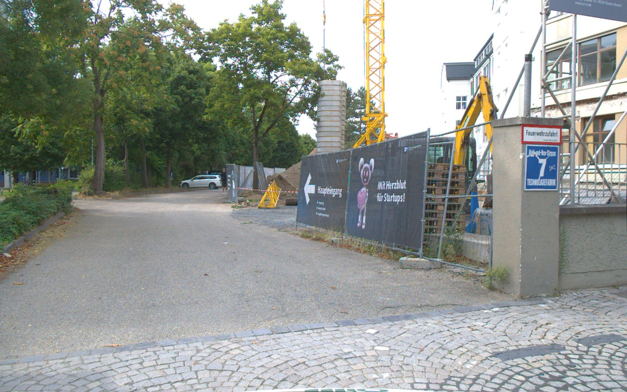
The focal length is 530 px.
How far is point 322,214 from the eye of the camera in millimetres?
12946

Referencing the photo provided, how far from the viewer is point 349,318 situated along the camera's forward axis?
542 centimetres

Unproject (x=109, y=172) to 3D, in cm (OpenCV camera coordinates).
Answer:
(-1308, -120, 3294)

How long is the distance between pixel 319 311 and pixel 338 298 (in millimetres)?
530

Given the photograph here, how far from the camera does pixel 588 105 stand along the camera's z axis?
29439 mm

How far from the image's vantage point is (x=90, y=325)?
5224 millimetres

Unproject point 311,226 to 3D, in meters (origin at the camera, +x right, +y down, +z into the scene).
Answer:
(-0.18, 0.82, 13.60)

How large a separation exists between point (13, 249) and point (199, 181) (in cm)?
4597

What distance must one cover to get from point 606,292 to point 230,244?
747 cm

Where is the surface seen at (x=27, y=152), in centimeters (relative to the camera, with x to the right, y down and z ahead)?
(-2266, -302, 4101)

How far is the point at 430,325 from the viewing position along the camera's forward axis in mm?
5342

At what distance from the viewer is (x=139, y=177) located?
140 ft

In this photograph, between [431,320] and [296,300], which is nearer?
[431,320]

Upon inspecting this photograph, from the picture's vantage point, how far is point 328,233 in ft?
40.2

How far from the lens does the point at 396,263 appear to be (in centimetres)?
882

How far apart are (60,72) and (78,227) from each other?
4407 millimetres

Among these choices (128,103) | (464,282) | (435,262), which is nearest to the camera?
(464,282)

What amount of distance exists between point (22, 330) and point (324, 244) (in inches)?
281

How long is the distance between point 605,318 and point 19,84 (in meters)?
12.8

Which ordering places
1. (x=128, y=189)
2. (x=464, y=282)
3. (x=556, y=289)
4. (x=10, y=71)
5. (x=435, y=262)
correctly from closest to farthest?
(x=556, y=289), (x=464, y=282), (x=435, y=262), (x=10, y=71), (x=128, y=189)

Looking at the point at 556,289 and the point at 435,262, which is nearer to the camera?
the point at 556,289

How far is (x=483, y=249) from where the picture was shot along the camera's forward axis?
8.23m

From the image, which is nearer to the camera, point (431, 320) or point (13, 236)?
point (431, 320)
